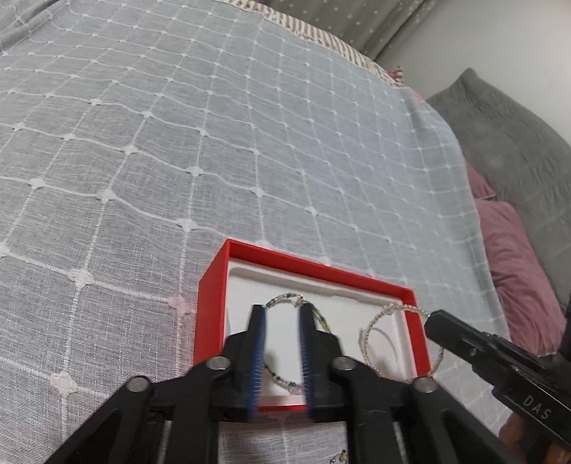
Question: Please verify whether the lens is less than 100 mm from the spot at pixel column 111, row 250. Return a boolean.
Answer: false

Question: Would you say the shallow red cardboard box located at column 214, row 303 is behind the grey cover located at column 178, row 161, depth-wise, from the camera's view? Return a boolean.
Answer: false

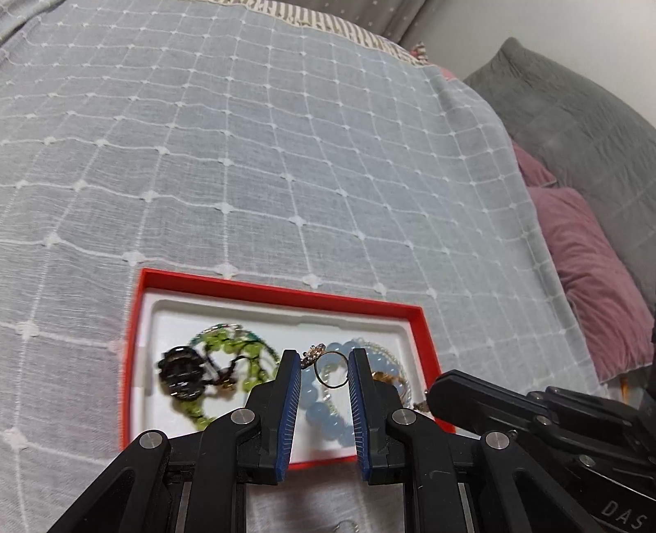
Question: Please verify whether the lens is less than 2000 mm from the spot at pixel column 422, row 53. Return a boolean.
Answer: true

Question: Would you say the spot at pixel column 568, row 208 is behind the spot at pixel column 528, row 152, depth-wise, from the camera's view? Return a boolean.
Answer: false

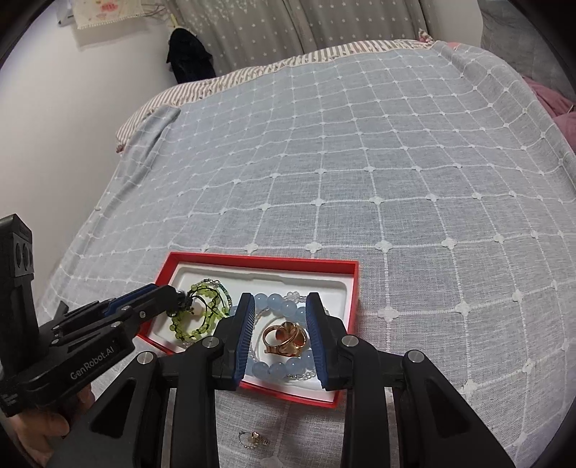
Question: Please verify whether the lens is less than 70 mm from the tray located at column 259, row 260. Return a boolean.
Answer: false

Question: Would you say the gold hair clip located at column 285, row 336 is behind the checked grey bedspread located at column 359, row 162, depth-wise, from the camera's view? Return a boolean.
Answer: false

